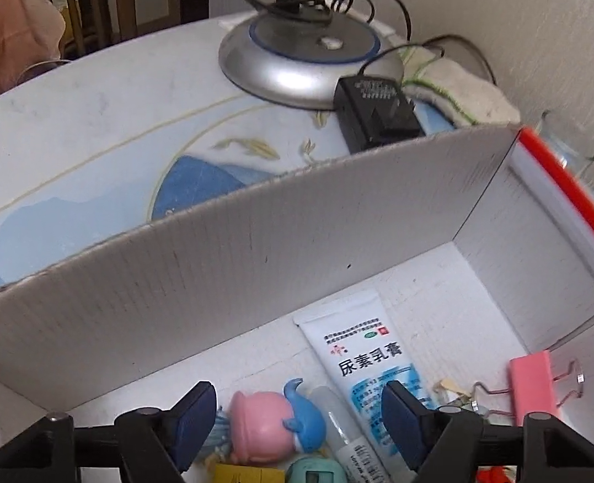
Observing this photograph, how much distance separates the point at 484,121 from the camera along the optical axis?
0.356 m

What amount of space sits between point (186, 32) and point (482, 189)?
370mm

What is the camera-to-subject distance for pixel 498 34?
421 millimetres

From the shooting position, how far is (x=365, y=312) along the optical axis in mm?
232

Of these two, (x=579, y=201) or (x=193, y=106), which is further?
(x=193, y=106)

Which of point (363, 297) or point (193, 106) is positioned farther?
point (193, 106)

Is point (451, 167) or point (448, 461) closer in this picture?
point (448, 461)

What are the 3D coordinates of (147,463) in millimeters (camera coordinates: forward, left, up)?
(70, 30, -43)

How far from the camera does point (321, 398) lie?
7.71 inches

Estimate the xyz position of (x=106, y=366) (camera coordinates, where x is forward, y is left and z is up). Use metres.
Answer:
(0.174, 0.091, -0.057)

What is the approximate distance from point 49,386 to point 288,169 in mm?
219

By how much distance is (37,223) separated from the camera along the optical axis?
0.258 metres

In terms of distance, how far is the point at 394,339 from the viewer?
216mm

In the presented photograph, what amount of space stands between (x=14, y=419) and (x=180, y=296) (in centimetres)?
9.1

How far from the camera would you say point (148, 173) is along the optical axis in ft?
0.959

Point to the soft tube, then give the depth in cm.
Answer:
(362,365), 20.2 cm

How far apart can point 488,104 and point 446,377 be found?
29.5cm

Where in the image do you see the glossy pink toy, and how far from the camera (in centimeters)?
(261, 429), 16.9 centimeters

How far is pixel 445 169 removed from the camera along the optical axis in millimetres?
196
